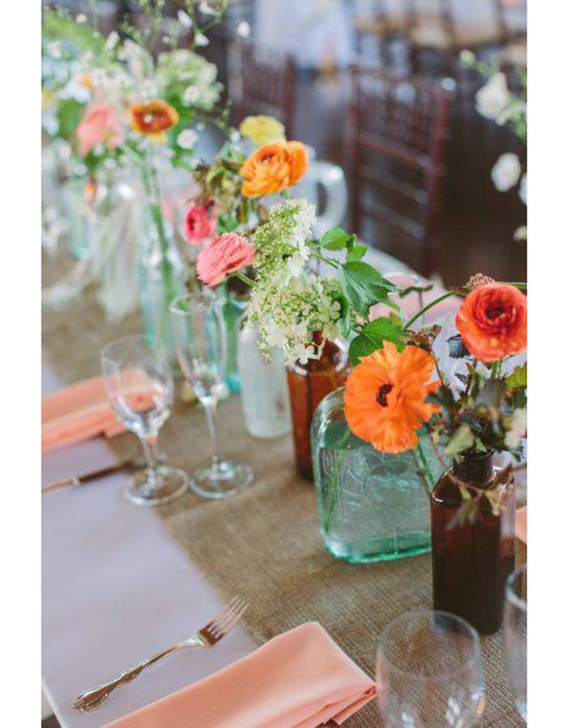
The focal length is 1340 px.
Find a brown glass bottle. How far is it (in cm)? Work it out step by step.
Location: (471, 547)
Opposite edges: (470, 456), (478, 631)
Apparent size = sqrt((478 - 470)^2 + (631 - 456)^2) = 175 px
Actual size ≈ 13.1 cm
Depth = focal length * actual size / apparent size = 1340 * 13.1 / 175 = 100.3 cm
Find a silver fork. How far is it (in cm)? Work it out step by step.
Location: (191, 641)
Opposite edges: (74, 708), (246, 607)
Apparent size = sqrt((246 - 74)^2 + (708 - 607)^2) = 199 px
Actual size ≈ 15.9 cm
Depth = focal length * actual size / apparent size = 1340 * 15.9 / 199 = 107.1 cm
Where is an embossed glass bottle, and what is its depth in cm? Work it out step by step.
Location: (369, 490)
Opposite edges: (319, 404), (406, 555)
Apparent size = sqrt((406 - 319)^2 + (555 - 404)^2) = 174 px
Actual size ≈ 14.5 cm
Depth = focal length * actual size / apparent size = 1340 * 14.5 / 174 = 111.7 cm
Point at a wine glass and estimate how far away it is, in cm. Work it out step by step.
Location: (206, 383)
Opposite edges: (193, 294), (223, 497)
Apparent size = sqrt((223 - 193)^2 + (497 - 294)^2) = 205 px
Actual size ≈ 18.9 cm
Depth = focal length * actual size / apparent size = 1340 * 18.9 / 205 = 123.5 cm
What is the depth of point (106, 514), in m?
1.229
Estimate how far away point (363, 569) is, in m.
1.123
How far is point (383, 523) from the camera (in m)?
1.120
